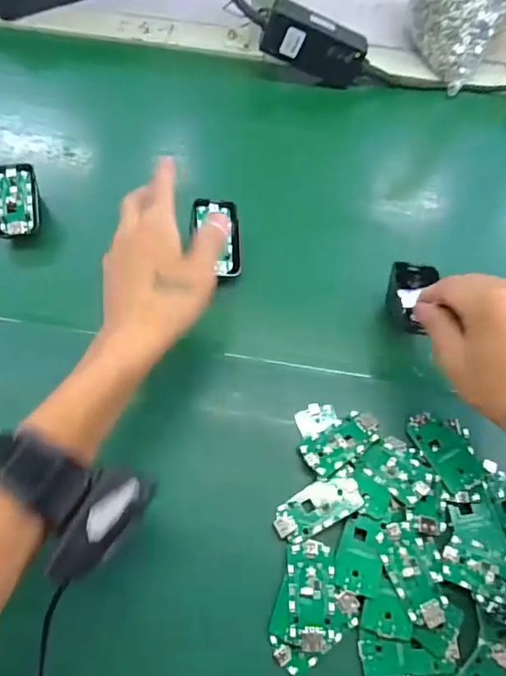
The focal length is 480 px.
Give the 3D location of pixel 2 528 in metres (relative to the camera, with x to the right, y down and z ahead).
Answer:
(-0.131, 0.099, 0.253)

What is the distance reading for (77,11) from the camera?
631mm

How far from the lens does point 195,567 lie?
402mm

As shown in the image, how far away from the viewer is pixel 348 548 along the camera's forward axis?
0.337m

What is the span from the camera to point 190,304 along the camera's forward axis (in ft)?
1.043

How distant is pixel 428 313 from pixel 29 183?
37.5 cm

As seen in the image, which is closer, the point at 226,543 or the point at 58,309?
the point at 226,543

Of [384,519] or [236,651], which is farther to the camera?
[236,651]

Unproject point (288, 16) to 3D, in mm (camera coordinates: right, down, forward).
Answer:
(39, -347, 523)

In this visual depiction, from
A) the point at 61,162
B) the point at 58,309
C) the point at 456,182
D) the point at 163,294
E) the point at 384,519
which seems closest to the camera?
the point at 163,294

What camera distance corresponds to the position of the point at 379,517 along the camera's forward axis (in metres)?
0.342

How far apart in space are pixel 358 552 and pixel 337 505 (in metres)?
0.033

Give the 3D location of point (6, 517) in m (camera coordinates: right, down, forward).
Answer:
(-0.130, 0.094, 0.254)

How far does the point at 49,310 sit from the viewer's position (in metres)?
0.595

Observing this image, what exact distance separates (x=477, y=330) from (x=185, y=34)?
0.534m

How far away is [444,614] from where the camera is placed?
0.321 metres

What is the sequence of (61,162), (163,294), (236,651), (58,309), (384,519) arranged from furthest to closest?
1. (58,309)
2. (61,162)
3. (236,651)
4. (384,519)
5. (163,294)

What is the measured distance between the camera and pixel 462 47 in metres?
0.563

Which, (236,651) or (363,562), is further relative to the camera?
(236,651)

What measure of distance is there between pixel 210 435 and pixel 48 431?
17.7cm

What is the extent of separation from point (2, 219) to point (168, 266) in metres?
0.226

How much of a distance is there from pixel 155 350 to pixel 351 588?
0.208 metres

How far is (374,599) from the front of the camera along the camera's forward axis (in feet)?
1.063
